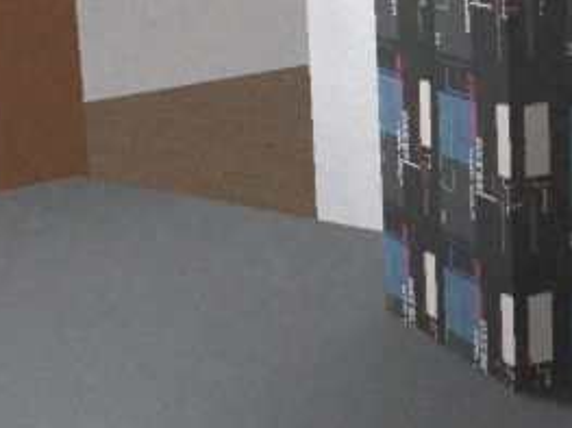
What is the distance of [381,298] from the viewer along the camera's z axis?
0.89 m

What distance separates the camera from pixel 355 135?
1418 millimetres

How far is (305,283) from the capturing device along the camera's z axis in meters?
0.93

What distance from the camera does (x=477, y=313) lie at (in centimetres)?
75.2

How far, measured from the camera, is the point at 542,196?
0.71 m

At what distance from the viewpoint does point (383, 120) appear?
0.84 meters

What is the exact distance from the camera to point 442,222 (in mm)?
778
